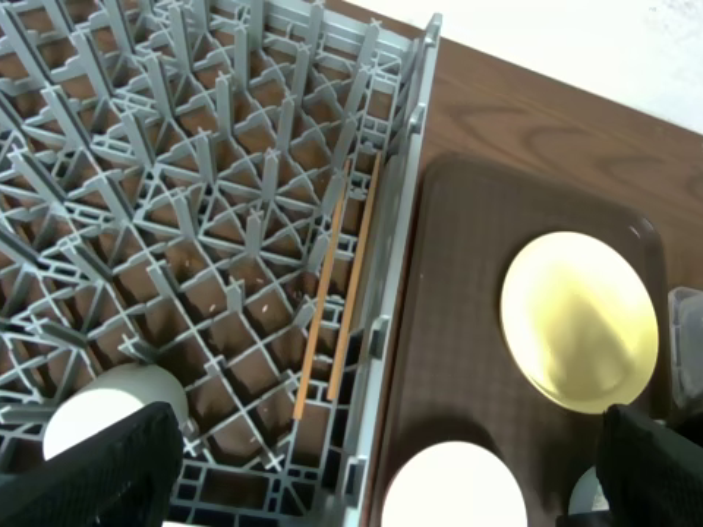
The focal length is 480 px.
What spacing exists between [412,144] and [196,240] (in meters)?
0.196

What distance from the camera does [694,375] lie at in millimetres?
462

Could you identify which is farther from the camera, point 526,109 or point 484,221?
point 526,109

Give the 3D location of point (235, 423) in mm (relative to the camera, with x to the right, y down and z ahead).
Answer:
(-90, 125, 375)

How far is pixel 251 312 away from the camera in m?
0.404

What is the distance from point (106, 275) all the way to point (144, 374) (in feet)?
0.326

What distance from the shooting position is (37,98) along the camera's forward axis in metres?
0.414

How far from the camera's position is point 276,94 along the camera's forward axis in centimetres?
47.2

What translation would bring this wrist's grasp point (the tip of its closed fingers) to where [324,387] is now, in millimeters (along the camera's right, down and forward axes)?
(-27, 68, 298)

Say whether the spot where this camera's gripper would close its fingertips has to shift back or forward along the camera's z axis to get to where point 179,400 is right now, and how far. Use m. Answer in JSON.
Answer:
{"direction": "forward", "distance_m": 0.246}

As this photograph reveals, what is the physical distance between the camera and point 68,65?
419 mm

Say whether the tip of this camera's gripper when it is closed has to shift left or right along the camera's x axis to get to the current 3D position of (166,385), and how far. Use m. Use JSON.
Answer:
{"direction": "left", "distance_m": 0.131}

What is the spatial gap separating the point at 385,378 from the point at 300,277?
0.117 m

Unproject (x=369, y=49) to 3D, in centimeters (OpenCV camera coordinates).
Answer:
(1.9, -21.5, 47.4)

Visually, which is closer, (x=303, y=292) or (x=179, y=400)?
(x=179, y=400)

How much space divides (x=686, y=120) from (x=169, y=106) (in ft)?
2.045

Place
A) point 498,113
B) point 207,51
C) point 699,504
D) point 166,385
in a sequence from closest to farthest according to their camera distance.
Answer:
point 699,504 → point 166,385 → point 207,51 → point 498,113

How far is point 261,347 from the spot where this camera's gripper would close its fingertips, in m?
0.311

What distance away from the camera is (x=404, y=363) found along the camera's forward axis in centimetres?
43.0

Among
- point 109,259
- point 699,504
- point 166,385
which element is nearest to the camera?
point 699,504

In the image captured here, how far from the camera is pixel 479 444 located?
1.389ft

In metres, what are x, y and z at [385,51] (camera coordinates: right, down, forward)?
(0.037, -0.221, 0.495)

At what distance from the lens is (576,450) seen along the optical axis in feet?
1.451

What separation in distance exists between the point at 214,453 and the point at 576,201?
448 mm

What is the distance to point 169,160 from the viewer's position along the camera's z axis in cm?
42.2

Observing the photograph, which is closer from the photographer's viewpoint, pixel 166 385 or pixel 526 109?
pixel 166 385

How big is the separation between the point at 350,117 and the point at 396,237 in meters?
0.169
